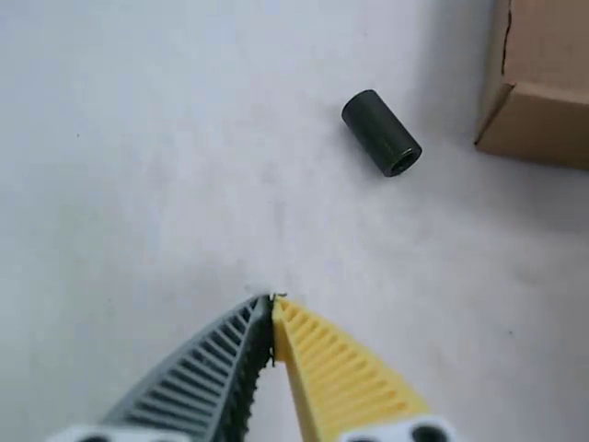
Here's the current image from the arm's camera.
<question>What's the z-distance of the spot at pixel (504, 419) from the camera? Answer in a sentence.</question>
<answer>Along the camera's viewing axis, the spot at pixel (504, 419) is 14.8 centimetres out.</answer>
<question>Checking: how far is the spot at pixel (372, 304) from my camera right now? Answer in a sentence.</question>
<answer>The depth of the spot at pixel (372, 304) is 16.8 centimetres.</answer>
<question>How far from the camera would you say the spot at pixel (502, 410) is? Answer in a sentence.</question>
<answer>The distance from the camera to the spot at pixel (502, 410) comes out to 15.0 centimetres.</answer>
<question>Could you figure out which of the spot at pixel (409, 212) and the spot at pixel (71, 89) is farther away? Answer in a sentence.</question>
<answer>Checking the spot at pixel (409, 212) against the spot at pixel (71, 89), the farther from the camera turns out to be the spot at pixel (71, 89).</answer>
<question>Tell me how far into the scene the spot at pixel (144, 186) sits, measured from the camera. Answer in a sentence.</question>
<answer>The image puts the spot at pixel (144, 186) at a depth of 19.1 centimetres.</answer>
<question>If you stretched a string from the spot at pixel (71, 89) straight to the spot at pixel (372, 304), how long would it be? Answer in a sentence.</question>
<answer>The estimated distance from the spot at pixel (372, 304) to the spot at pixel (71, 89) is 18.4 centimetres.</answer>
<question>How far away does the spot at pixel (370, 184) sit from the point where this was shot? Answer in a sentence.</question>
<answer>The distance between the lens and the spot at pixel (370, 184) is 18.2 centimetres.</answer>
